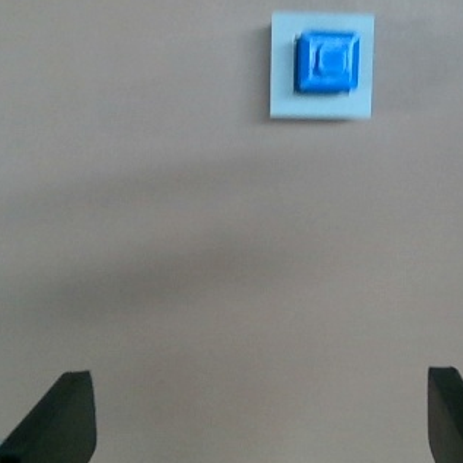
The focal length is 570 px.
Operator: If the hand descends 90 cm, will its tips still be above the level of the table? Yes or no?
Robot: No.
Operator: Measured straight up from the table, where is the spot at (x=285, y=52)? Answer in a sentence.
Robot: Its height is 7.6 cm.
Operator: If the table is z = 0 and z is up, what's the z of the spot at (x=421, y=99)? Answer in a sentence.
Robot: It's 0.0 cm up.
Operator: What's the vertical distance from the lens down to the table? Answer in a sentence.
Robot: It's 57.7 cm up.
